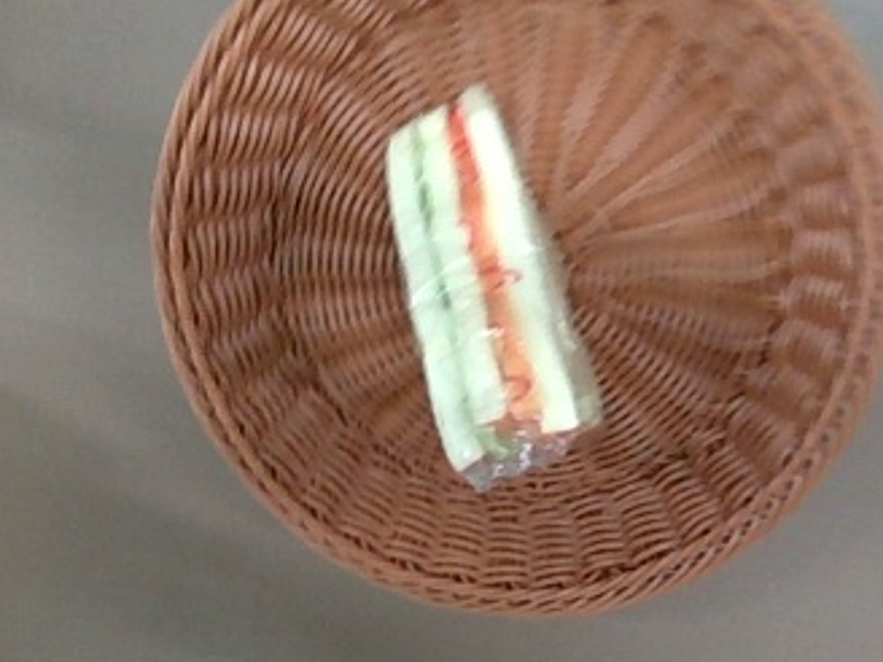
the sandwich - width - 57 mm
the sandwich distance from viewpoint - 372 mm
